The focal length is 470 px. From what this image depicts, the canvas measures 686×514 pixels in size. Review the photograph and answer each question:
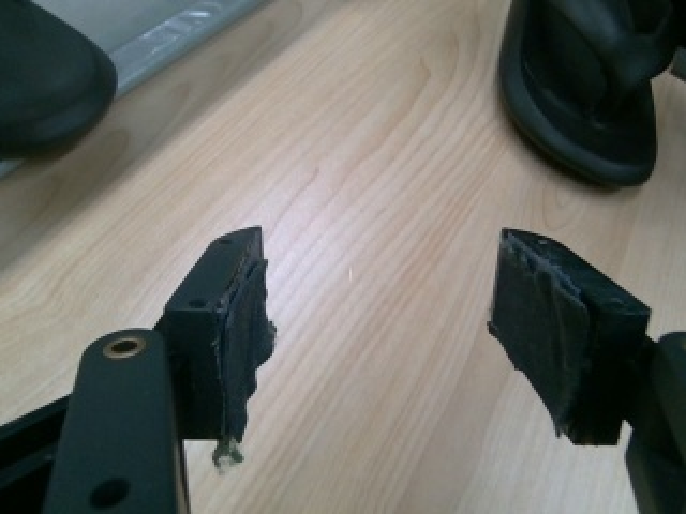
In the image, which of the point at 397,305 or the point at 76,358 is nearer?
the point at 76,358

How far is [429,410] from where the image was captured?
0.21 meters

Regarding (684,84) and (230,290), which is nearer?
(230,290)

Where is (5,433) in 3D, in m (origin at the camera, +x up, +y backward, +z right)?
(-0.024, -0.062, -0.046)

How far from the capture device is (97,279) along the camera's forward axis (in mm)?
202

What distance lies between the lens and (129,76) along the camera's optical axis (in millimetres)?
256

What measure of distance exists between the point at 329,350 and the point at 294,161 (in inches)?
4.29

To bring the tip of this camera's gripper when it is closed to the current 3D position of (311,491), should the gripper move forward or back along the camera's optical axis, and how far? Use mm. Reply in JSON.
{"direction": "forward", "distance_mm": 68}

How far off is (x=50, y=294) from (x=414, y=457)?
169 mm

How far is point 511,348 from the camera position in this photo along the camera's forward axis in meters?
0.10

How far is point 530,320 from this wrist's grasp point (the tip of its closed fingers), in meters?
0.04

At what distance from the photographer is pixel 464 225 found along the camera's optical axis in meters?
0.26

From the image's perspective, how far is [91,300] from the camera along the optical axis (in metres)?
0.20

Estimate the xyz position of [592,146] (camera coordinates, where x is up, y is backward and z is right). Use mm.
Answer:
(70, -296, 158)

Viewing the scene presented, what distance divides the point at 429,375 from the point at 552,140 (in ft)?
0.58

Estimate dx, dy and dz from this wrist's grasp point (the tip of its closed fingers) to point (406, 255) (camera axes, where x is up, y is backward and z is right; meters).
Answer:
(0.003, -0.132, 0.025)

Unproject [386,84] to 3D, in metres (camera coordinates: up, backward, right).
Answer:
(0.115, -0.309, 0.029)

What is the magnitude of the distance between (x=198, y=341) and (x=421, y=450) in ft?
0.50

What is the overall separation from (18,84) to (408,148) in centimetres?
20.1

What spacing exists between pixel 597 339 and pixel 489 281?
18.0cm

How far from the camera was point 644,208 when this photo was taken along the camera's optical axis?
304 millimetres

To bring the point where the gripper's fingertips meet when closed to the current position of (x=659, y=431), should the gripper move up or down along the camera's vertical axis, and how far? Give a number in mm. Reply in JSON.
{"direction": "down", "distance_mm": 23}

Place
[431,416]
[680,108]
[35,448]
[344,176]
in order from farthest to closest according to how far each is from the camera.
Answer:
[680,108] → [344,176] → [431,416] → [35,448]

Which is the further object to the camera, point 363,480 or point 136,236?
point 136,236

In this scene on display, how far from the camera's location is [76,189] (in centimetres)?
22.1

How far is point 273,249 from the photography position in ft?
0.75

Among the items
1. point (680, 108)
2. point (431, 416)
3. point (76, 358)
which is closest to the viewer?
point (76, 358)
